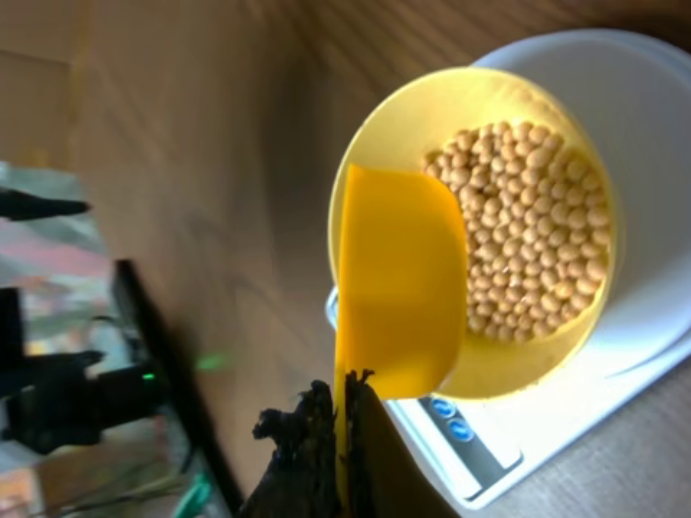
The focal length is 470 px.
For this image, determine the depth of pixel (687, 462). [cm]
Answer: 19.2 cm
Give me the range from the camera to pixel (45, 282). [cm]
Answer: 98.7 cm
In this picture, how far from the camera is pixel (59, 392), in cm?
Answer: 45.9 cm
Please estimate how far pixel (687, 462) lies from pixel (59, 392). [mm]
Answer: 506 mm
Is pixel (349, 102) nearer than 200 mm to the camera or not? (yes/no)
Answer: no
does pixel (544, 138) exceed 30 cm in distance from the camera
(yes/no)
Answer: no
